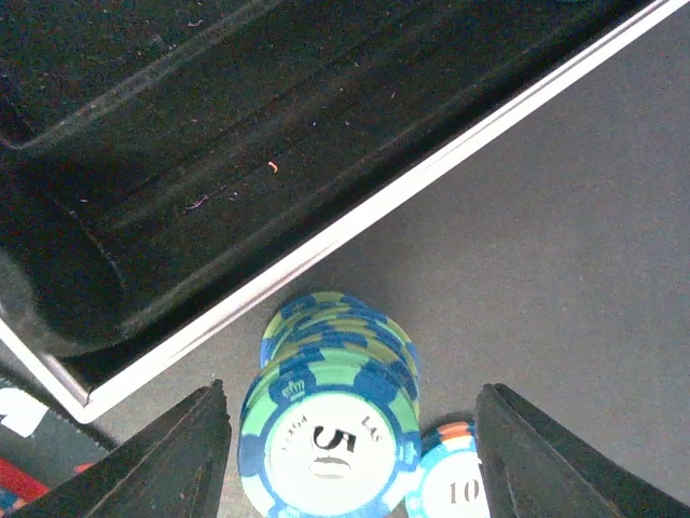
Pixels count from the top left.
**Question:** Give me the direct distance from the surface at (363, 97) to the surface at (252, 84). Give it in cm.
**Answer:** Around 2.9 cm.

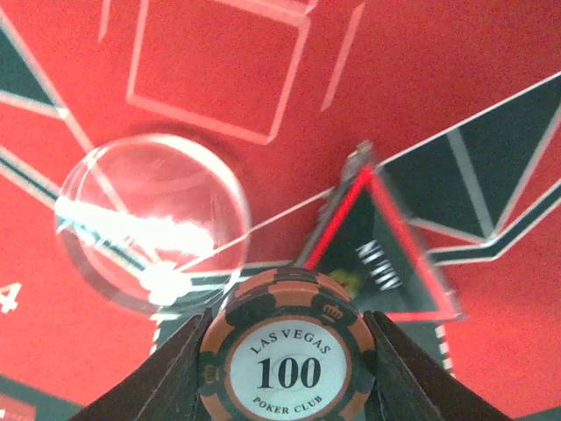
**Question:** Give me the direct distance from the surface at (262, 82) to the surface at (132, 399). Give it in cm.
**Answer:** Around 8.4 cm.

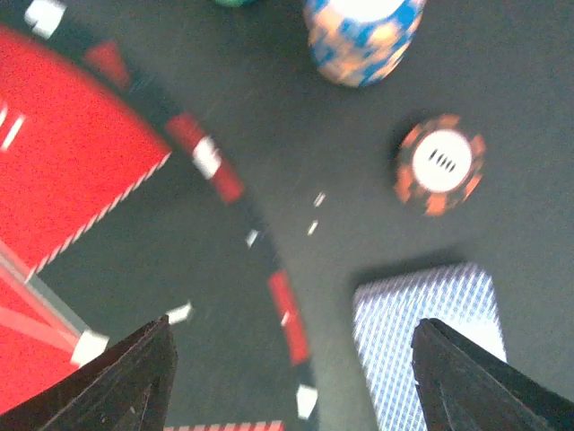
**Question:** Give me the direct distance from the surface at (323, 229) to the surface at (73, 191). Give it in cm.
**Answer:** Around 11.9 cm.

